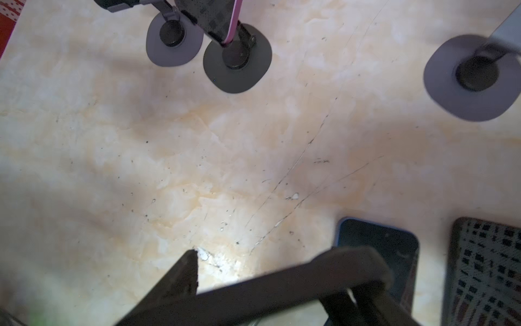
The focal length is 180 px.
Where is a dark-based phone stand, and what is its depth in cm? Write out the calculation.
Pixel: (236, 63)
Opposite edges: (210, 80), (266, 38)
Span in the image = √((266 − 210)² + (80 − 38)²) = 70 px
True span ≈ 8.4 cm
Distance from the camera = focal length × true span ÷ span in the image = 180 × 8.4 ÷ 70 = 21.6 cm
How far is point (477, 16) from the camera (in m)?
0.191
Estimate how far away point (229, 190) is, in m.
0.208
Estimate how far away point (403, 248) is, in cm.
16.8
